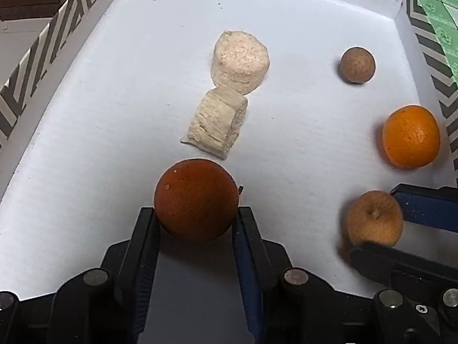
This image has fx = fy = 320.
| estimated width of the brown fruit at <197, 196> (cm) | 3.0 |
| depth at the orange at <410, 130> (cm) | 12.8 |
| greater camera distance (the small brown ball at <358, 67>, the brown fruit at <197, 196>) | small brown ball |
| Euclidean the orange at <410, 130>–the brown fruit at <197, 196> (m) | 0.107 |
